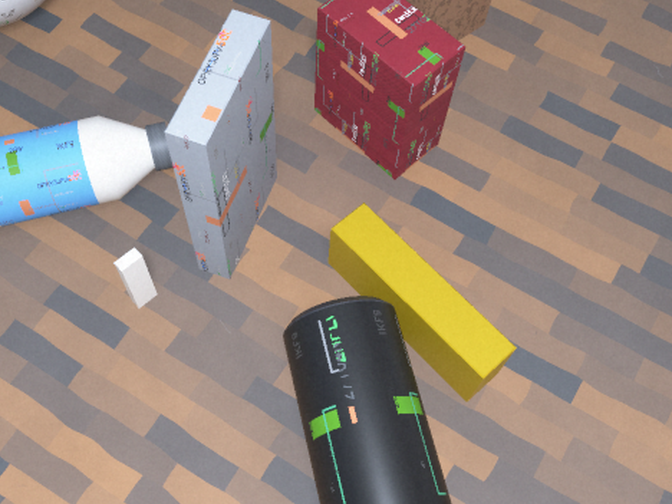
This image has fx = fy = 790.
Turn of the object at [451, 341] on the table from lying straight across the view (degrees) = 48 deg
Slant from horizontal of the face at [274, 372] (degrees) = 0 deg
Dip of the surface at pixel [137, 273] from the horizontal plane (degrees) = 90 deg
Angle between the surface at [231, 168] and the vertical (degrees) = 0 deg
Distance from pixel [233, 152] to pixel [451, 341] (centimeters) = 16 cm
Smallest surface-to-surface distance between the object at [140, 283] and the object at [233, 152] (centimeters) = 3 cm
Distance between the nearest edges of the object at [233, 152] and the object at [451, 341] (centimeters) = 5 cm
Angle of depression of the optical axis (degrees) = 63 deg
